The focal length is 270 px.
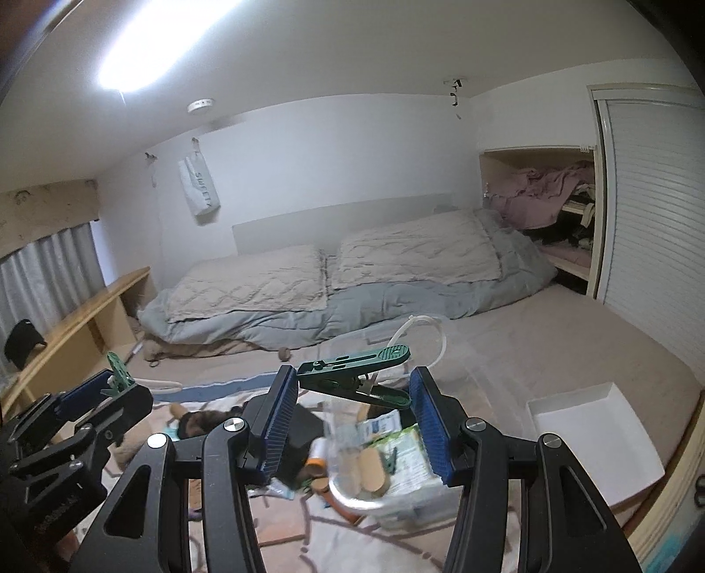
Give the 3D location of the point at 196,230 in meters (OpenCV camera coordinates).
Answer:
(-0.819, -0.375, 1.198)

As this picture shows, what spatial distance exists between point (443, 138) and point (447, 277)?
2.791 ft

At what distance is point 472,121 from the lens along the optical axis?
121.9 cm

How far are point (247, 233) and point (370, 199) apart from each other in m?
0.647

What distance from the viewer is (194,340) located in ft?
2.970

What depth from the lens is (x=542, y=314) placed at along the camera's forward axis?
2.708 feet

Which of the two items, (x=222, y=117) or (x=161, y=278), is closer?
(x=222, y=117)

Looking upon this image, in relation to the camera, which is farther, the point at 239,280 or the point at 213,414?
the point at 239,280

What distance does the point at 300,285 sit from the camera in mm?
981

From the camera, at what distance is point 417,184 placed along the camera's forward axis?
132.7 cm

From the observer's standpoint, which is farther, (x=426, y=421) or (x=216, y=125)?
(x=216, y=125)

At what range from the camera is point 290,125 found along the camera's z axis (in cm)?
109.4

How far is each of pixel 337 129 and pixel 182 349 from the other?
1229 mm

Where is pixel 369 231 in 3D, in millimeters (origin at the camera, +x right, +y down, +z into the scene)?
(63, -320, 1187)

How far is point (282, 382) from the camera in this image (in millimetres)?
101

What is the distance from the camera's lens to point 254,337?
3.081ft

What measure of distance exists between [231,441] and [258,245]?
135.2 cm

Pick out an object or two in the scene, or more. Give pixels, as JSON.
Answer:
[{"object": "white tray", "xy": [595, 444]}]
